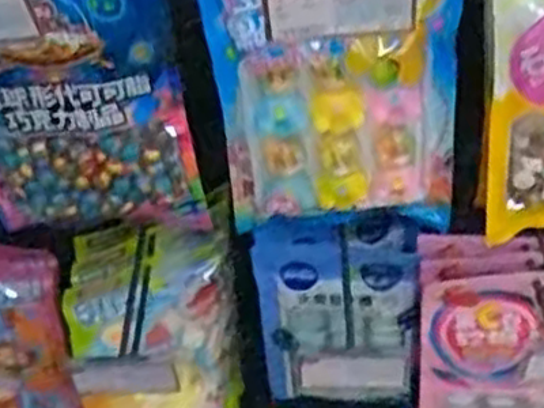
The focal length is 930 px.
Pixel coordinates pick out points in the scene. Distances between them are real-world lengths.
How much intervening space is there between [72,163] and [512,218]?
33.7 centimetres

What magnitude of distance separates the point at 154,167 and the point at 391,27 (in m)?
0.249

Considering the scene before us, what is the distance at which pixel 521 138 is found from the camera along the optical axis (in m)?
0.687

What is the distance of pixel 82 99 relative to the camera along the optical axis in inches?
24.75

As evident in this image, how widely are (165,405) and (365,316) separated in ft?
0.672

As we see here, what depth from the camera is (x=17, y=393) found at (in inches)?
35.23

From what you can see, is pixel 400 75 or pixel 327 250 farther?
pixel 327 250

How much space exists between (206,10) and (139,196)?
0.146 m

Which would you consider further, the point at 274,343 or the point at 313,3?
the point at 274,343

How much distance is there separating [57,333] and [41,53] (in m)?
0.330

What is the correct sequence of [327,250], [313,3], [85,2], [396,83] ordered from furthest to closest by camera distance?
[327,250] → [396,83] → [85,2] → [313,3]

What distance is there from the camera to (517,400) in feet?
2.779

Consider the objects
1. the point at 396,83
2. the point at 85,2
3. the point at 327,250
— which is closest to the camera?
the point at 85,2

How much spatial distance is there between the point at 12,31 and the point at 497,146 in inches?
14.27

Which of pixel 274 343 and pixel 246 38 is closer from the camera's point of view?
pixel 246 38

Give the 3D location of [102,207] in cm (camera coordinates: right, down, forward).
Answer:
(-12.6, 0.2, 69.6)

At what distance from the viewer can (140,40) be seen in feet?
2.021

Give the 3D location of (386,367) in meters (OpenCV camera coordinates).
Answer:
(0.082, 0.117, 0.670)

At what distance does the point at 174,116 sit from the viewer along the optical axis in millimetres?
654

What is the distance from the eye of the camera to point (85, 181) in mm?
678

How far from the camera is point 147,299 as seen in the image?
79.3 cm

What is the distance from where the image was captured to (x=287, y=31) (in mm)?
493

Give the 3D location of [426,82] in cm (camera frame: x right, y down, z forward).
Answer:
(10.9, -8.6, 66.0)
